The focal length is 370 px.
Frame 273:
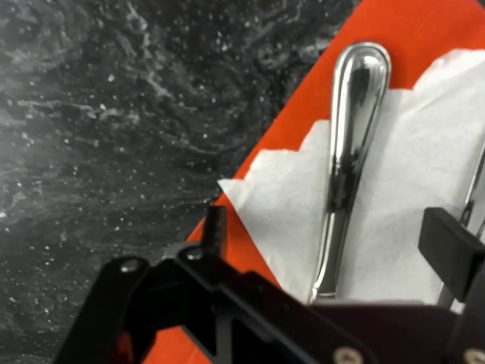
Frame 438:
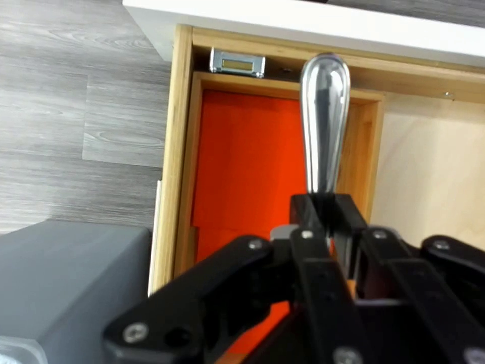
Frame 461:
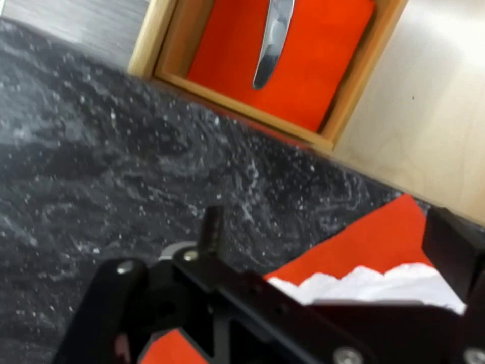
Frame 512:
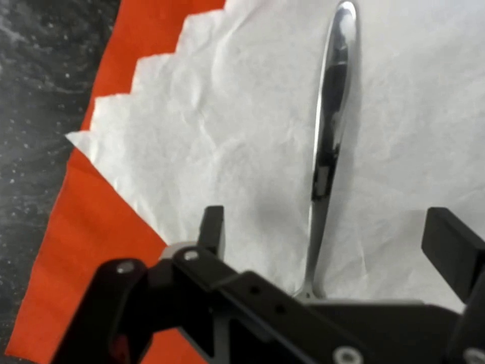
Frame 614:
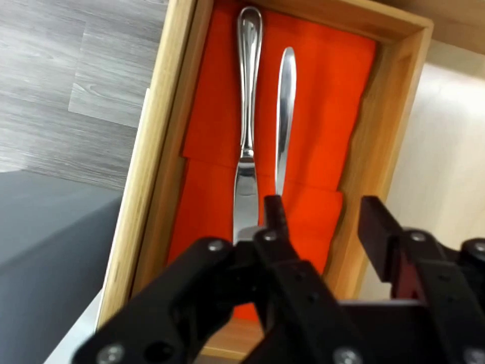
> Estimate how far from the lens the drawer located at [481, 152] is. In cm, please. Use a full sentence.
Looking through the camera, the drawer located at [481, 152] is about 32.0 cm away.
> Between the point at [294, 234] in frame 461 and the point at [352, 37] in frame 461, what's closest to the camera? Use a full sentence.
Checking the point at [294, 234] in frame 461 against the point at [352, 37] in frame 461, the one with less depth is the point at [294, 234] in frame 461.
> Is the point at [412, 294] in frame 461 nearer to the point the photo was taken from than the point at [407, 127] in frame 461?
yes
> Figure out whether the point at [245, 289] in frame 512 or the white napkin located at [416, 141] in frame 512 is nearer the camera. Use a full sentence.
Between the white napkin located at [416, 141] in frame 512 and the point at [245, 289] in frame 512, the one that comes first in depth is the point at [245, 289] in frame 512.
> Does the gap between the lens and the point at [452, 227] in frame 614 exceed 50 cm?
no
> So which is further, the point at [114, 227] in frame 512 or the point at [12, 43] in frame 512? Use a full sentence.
Measured from the camera, the farther of the point at [114, 227] in frame 512 and the point at [12, 43] in frame 512 is the point at [114, 227] in frame 512.
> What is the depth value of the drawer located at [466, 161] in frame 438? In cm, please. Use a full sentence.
The range from the camera to the drawer located at [466, 161] in frame 438 is 36.4 cm.
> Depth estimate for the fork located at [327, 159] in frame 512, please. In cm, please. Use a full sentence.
The image puts the fork located at [327, 159] in frame 512 at a depth of 16.0 cm.
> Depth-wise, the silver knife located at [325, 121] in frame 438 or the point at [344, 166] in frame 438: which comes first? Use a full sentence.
Between the silver knife located at [325, 121] in frame 438 and the point at [344, 166] in frame 438, the one more in the foreground is the silver knife located at [325, 121] in frame 438.
